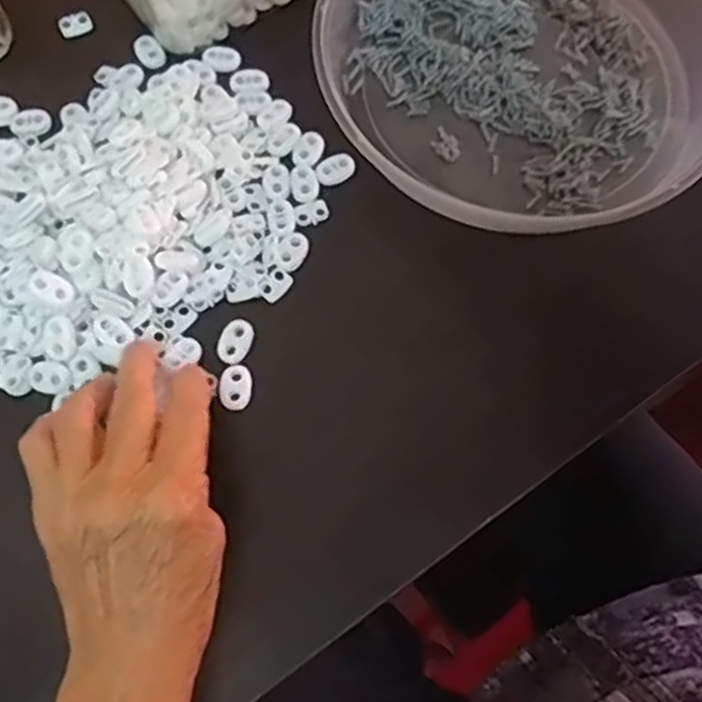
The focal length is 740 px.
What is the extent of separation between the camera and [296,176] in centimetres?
41.4

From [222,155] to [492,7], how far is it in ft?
0.649

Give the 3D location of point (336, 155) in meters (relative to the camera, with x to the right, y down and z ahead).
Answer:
(-0.008, -0.110, 0.417)

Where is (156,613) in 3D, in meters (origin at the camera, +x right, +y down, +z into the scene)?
(-0.074, 0.100, 0.283)

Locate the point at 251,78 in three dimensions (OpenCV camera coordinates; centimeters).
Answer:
(-5.9, -16.1, 43.7)

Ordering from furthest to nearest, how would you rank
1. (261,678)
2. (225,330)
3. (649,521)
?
(649,521)
(225,330)
(261,678)

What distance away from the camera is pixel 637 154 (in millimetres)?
426

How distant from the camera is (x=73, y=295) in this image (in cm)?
37.0

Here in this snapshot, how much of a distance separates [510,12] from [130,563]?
387 mm

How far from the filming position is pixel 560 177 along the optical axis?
1.374 ft

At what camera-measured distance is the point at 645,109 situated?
436 millimetres

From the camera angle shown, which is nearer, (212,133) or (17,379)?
(17,379)

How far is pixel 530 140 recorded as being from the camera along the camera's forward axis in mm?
429

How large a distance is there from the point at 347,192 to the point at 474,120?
8.9cm

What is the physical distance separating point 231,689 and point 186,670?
4.5cm

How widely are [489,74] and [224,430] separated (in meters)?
0.263

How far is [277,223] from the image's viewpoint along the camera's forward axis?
40.5 centimetres

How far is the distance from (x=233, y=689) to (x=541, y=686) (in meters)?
0.192

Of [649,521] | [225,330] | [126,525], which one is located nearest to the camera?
[126,525]

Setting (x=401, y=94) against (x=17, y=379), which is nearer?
(x=17, y=379)

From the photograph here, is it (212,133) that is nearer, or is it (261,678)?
(261,678)

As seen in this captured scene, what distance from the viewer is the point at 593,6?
0.463 metres

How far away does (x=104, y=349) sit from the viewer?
0.371 metres
